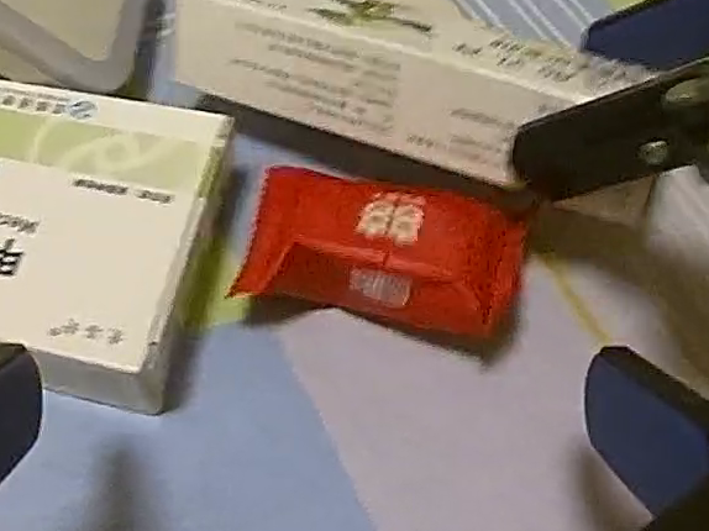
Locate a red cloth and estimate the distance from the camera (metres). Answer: No red cloth in this image
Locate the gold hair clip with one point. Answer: Not in the image
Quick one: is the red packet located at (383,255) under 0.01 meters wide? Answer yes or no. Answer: No
